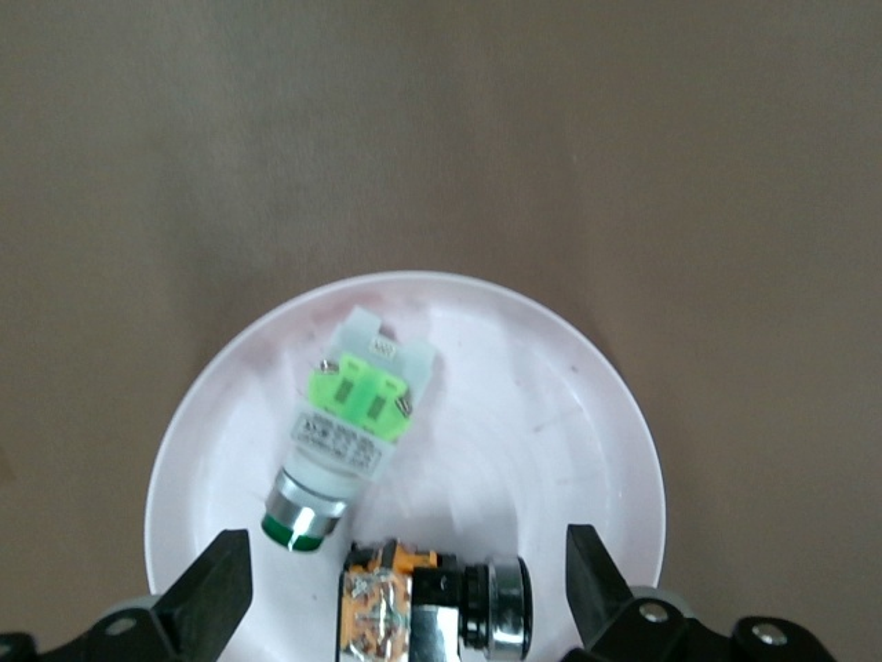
1. how much the gripper must go left-right, up-down and front-back for touching the pale pink plate near (x=551, y=359)? Roughly is fine.
5 centimeters to the right / 5 centimeters up / 4 centimeters forward
2. I need to point straight at the orange switch near (x=427, y=614). How much left/right, how much up/down? Roughly is fine.
0 centimeters to the right / 3 centimeters down
